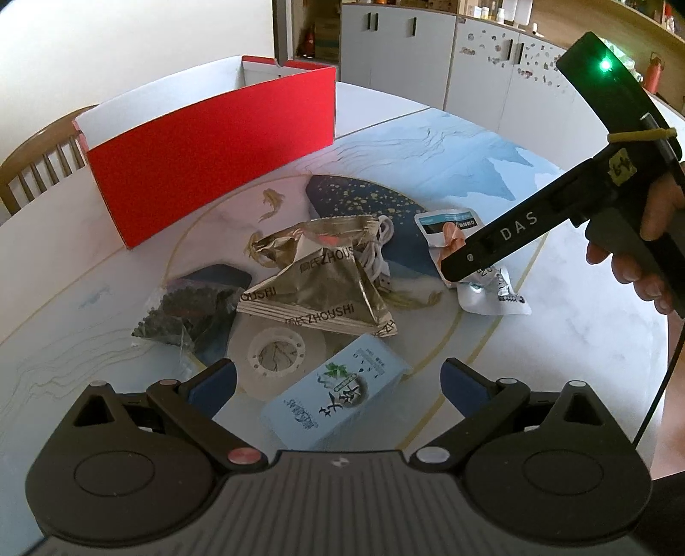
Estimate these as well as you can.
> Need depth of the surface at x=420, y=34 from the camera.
163.6 centimetres
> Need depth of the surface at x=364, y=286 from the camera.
20.6 centimetres
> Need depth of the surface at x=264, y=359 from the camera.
18.8 centimetres
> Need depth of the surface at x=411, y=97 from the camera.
203.8 centimetres
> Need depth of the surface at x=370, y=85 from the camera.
222.1 centimetres
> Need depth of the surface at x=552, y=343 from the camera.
20.5 centimetres
